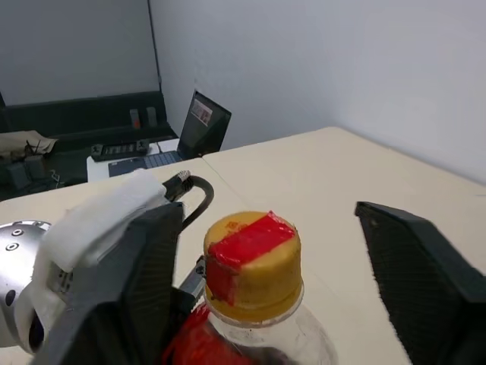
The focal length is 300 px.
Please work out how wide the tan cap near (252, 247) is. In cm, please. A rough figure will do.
3 cm, roughly.
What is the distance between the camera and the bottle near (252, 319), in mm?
83 mm from the camera.
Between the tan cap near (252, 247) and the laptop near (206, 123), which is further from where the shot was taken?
It would be the laptop.
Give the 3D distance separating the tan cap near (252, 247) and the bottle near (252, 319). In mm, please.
About 20 mm apart.
